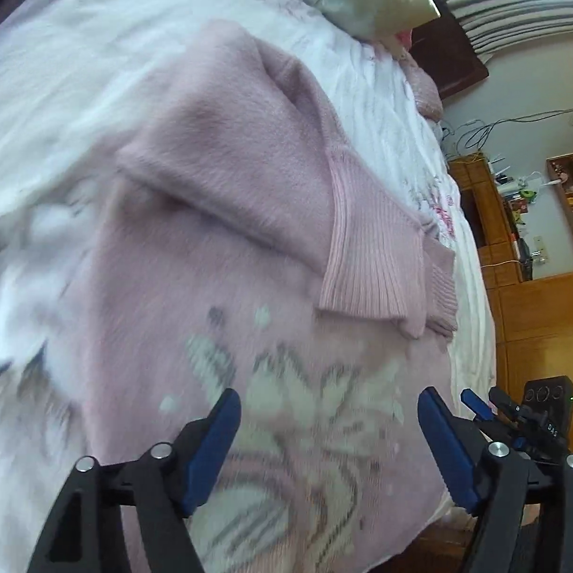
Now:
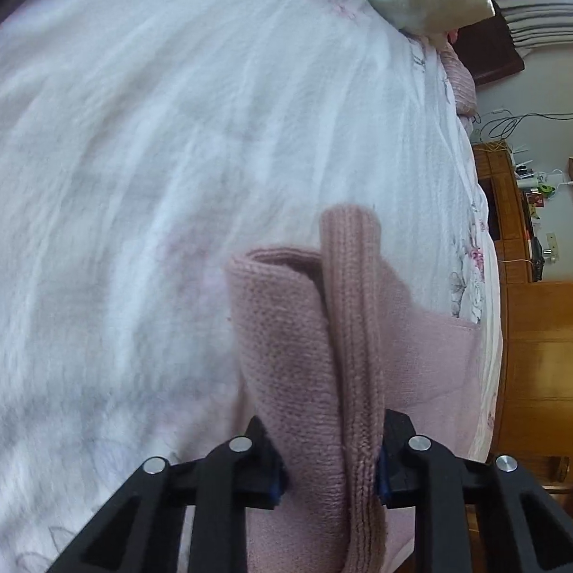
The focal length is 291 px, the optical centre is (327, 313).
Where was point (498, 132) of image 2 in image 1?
[474, 142]
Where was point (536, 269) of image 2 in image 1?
[526, 268]
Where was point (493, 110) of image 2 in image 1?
[466, 121]
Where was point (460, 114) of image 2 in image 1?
[424, 114]
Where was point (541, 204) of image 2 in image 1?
[525, 209]
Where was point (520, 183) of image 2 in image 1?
[500, 189]
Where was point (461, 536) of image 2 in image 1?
on the gripper
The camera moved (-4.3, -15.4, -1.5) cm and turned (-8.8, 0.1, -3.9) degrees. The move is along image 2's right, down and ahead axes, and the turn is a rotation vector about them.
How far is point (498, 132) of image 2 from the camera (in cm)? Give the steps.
In image 1: (474, 142)
Lens distortion: too large to triangulate
Estimated depth ≈ 164.7 cm
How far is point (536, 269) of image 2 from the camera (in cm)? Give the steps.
In image 1: (526, 268)
Lens distortion: too large to triangulate
Estimated depth ≈ 158.4 cm
